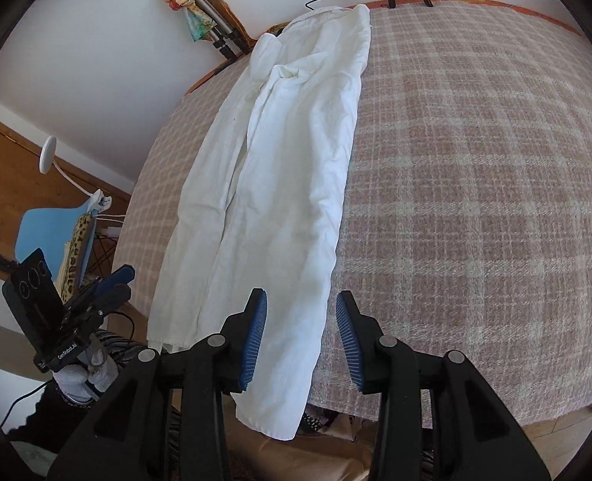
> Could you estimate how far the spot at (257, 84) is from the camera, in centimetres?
About 27.3 centimetres.
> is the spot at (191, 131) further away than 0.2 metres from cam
Yes.
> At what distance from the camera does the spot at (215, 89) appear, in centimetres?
About 41.5 centimetres.
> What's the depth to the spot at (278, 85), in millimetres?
About 219 millimetres.
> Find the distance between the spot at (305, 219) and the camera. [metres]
About 0.178 metres.
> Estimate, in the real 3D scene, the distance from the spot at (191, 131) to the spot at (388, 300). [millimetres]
About 442 millimetres.
